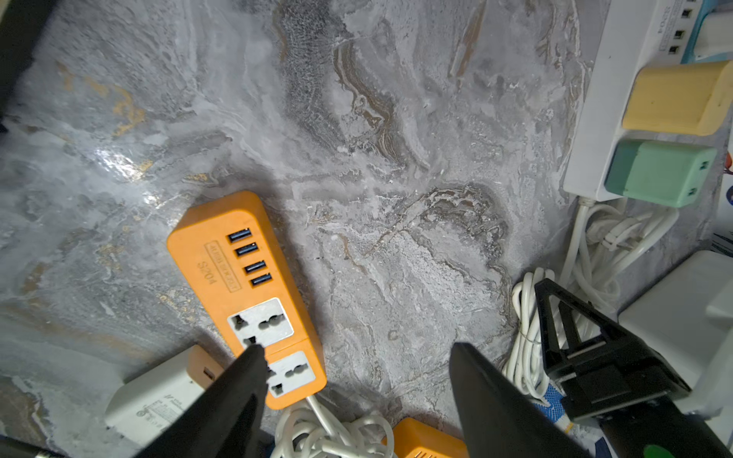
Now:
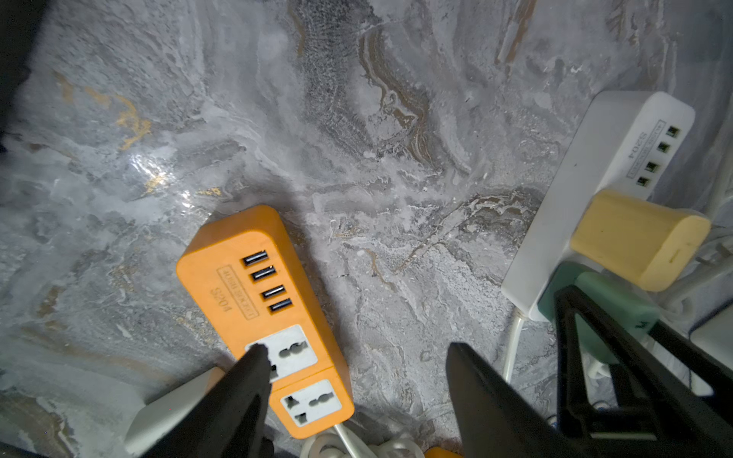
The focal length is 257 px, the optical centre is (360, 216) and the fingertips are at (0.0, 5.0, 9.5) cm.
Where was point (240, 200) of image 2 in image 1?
[225, 186]
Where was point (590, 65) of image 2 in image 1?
[524, 83]
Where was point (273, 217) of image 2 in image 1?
[256, 201]
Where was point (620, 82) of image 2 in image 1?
[549, 98]
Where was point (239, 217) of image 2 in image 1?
[225, 200]
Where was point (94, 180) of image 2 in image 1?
[87, 162]
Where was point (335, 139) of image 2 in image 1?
[312, 134]
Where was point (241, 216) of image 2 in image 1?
[226, 200]
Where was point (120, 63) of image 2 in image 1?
[119, 58]
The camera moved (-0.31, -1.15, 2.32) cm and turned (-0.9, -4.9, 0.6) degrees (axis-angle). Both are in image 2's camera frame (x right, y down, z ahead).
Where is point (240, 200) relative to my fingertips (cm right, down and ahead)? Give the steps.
Same point in image 1: (225, 186)
Lens distortion: small
Without the rotation = (225, 186) rotated by (0.9, 4.9, -0.6) degrees = (251, 184)
Parallax in y = 184 - 200 = -16 px
Pixels from centre = 184 - 216 = -32 px
Depth = (focal length * move down - pixels from centre * move ahead) / parallax = (257 * (-1.15) - (-32) * 2.32) / (-16) = (-295.55 - (-74.24)) / (-16) = -221.31 / (-16) = 13.8 cm
Right of the camera = (x - centre x) * depth / focal length = (240 - 360) * 13.8 / 257 = -6.4 cm
Down from the camera = (y - centre y) * depth / focal length = (200 - 216) * 13.8 / 257 = -0.9 cm
Offset = (right, down, depth) - fingertips = (-6.4, -0.9, 13.8) - (0.0, 5.0, 9.5) = (-6.4, -5.9, 4.3) cm
Would closing now pinch that exact spot? no
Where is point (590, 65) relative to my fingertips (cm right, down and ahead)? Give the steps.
Same point in image 1: (524, 83)
Lens distortion: small
Without the rotation = (524, 83) rotated by (0.9, 4.9, -0.6) degrees = (557, 67)
Parallax in x = 557 - 590 = -33 px
Pixels from centre = 557 - 360 = 197 px
Depth = (focal length * move right - pixels from centre * move ahead) / parallax = (257 * (-0.31) - 197 * 2.32) / (-33) = (-79.67 - 457.04) / (-33) = -536.71 / (-33) = 16.3 cm
Right of the camera: about 14.6 cm
Down from the camera: about -9.0 cm
Offset = (right, down, depth) - fingertips = (14.6, -9.0, 16.3) - (0.0, 5.0, 9.5) = (14.6, -14.0, 6.8) cm
Would closing now pinch that exact spot? no
